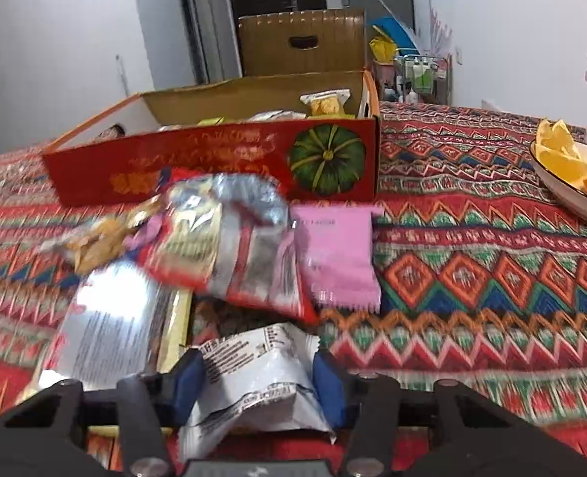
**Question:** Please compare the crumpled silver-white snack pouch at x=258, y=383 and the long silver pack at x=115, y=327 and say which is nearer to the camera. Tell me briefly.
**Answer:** I'd say the crumpled silver-white snack pouch.

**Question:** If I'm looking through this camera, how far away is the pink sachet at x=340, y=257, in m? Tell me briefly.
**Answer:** I'd estimate 0.204m.

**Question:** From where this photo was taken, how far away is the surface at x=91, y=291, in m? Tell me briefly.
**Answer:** About 0.199m from the camera.

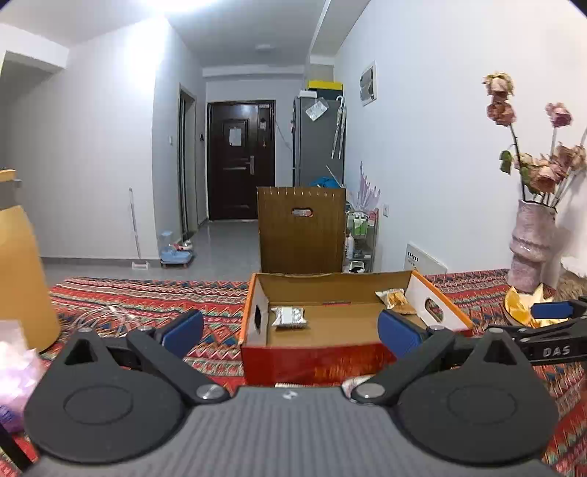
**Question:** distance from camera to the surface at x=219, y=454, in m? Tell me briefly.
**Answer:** That's 0.038m.

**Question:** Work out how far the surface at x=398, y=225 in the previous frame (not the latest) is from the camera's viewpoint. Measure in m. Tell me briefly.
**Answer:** Its depth is about 0.259m.

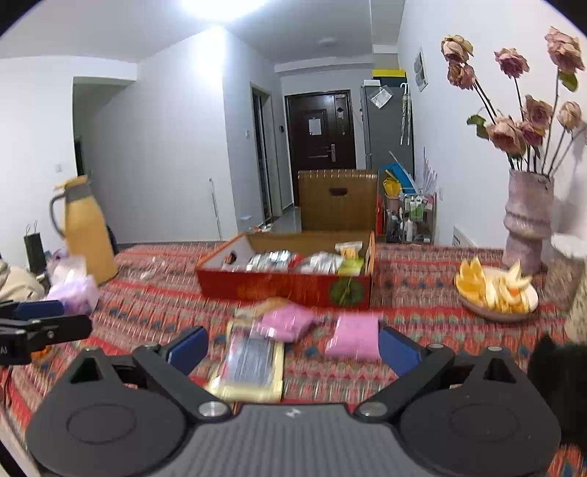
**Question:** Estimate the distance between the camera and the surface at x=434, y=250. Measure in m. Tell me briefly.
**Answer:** 0.654m or so.

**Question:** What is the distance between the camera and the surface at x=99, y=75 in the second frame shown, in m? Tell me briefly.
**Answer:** 1.964m, roughly.

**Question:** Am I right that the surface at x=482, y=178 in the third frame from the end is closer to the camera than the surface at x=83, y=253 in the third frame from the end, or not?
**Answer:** No

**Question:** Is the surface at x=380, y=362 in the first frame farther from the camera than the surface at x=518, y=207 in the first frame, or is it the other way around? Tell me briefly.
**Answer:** Farther: the surface at x=518, y=207 in the first frame

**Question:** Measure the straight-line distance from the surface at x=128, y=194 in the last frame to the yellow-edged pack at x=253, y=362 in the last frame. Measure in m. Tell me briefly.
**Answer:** It comes to 3.885m.

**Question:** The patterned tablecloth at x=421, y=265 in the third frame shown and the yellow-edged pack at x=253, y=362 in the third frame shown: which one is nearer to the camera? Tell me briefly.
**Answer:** The yellow-edged pack, by the look of it.

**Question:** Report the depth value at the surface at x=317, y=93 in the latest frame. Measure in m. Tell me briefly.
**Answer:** The depth is 4.072m.

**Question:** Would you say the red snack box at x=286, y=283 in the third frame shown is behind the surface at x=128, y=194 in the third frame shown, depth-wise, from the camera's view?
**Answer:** No

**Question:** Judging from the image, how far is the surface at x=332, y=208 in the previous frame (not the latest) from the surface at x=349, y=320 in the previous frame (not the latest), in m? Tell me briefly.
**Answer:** Looks like 0.779m.

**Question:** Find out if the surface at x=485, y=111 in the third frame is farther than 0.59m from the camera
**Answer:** Yes

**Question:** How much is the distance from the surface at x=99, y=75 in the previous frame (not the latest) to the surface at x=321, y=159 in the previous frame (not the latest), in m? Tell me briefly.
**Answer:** Around 2.704m, point to point.

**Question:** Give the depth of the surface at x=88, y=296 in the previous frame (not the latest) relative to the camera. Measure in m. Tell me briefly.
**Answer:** Approximately 0.506m.

